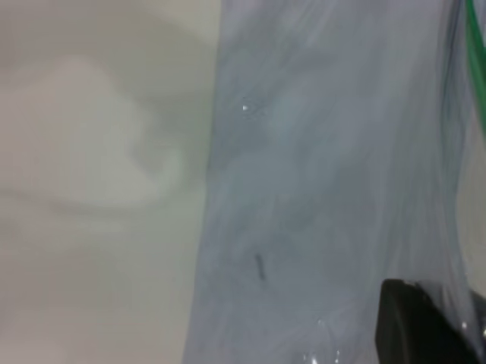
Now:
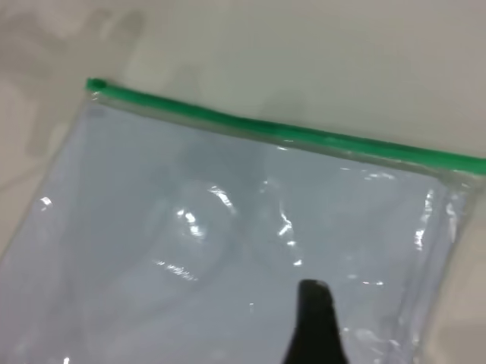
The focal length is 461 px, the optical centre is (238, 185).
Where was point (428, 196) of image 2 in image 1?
out of view
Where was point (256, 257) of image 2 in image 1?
[326, 307]
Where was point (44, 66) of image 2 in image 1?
out of view
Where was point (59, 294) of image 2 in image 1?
[82, 249]
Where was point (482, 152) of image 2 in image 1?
out of view
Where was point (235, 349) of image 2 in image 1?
out of view
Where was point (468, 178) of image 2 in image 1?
out of view
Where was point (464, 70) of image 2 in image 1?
out of view
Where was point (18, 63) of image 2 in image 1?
out of view
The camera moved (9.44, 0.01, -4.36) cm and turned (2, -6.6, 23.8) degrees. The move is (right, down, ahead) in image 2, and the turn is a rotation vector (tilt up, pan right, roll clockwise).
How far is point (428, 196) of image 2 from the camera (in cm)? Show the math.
Same point in image 1: out of view, so can't triangulate
Depth by eye ≈ 27.2 cm
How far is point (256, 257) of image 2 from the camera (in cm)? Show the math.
Same point in image 1: (326, 307)
Lens distortion: small
Without the rotation = (326, 307) rotated by (-2, 6.6, -23.8) degrees = (430, 269)
Shift in x = 430 − 256 = 174 px
Pixels from centre = 430 − 238 = 192 px
Depth = (focal length × move right − pixels from centre × move ahead) / shift = (461 × 9.44 − 192 × (-4.36)) / 174 = (4351.84 − (-837.12)) / 174 = 5188.96 / 174 = 29.8 cm
